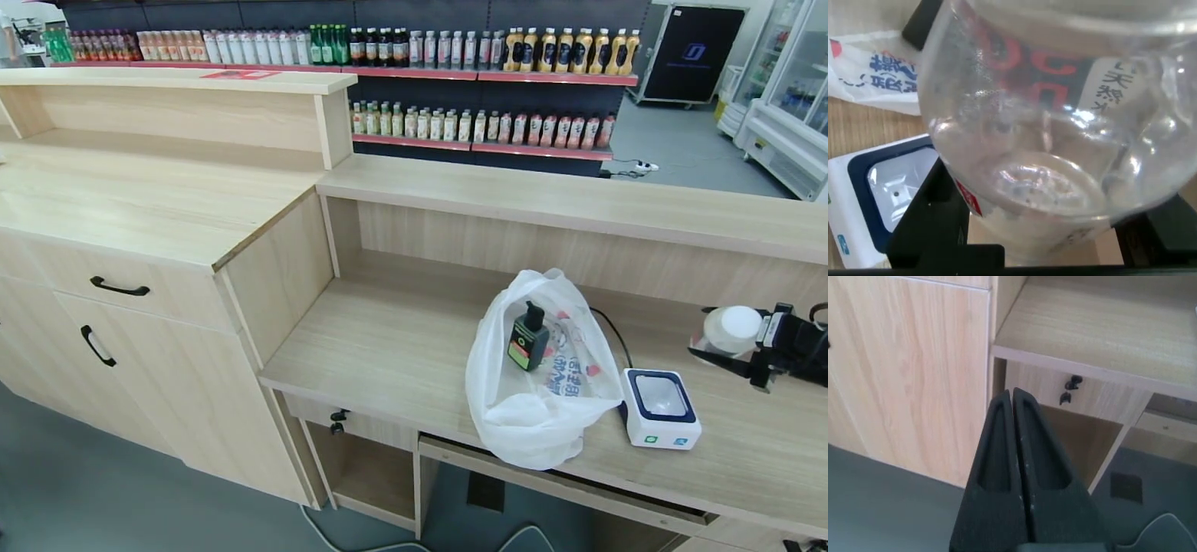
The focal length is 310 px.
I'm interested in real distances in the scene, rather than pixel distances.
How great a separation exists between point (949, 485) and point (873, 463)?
29.1 cm

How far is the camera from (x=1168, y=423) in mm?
623

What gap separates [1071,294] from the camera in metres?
0.693

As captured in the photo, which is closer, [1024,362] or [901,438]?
[1024,362]

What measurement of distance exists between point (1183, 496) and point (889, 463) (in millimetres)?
991

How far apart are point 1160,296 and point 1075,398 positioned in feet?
1.048

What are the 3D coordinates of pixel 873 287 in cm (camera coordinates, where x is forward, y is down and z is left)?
(52.0, -22.5, 24.6)

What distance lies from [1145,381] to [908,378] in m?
0.471

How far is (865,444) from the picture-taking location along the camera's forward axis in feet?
3.019

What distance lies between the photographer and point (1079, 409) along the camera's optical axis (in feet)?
2.109

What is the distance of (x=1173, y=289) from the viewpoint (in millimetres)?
733

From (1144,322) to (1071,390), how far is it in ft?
0.679

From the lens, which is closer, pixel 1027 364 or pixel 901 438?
pixel 1027 364

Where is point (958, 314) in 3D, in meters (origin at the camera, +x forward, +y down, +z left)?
(0.529, -0.173, 0.094)

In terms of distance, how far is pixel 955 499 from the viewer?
1.023 meters

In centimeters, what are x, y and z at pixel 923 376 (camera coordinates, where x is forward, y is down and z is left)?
(65.0, -8.1, 19.2)

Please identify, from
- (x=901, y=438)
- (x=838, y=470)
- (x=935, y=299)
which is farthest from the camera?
(x=838, y=470)

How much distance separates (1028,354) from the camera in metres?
0.559

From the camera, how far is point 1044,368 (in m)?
0.585

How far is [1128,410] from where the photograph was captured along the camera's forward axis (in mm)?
620

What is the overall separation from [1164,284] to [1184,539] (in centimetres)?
76.6

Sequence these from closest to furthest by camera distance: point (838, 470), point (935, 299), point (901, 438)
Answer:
point (935, 299) < point (901, 438) < point (838, 470)

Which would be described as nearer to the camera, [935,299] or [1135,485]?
[935,299]
